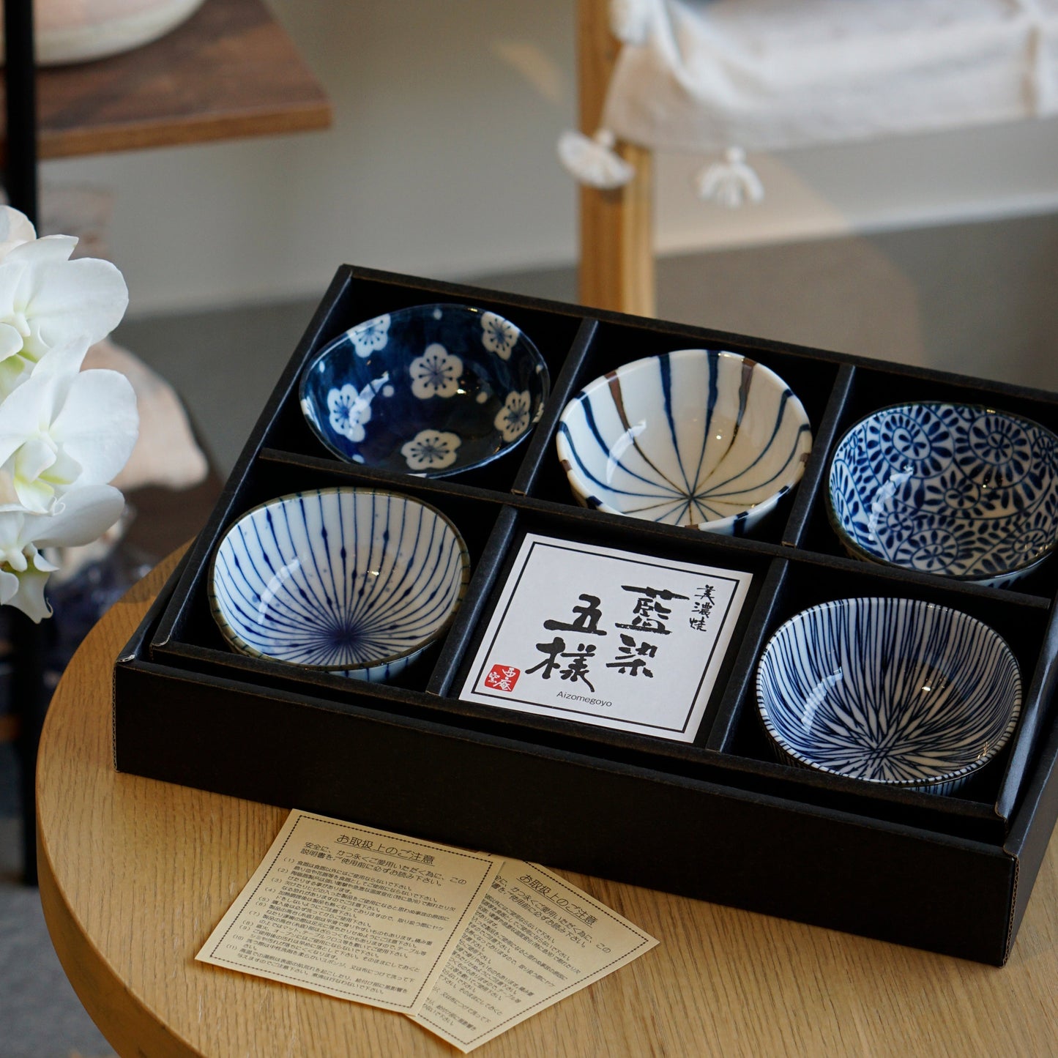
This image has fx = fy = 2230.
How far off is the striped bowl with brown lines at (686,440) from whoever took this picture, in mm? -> ~926 mm
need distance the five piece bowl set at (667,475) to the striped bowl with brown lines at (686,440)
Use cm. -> ~1.6 cm
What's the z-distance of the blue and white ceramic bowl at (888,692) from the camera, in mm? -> ~834 mm
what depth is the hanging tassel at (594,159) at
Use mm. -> ~1251 mm
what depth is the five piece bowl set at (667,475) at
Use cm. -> ~92.7 cm
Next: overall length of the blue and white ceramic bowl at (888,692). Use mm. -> ~97 mm
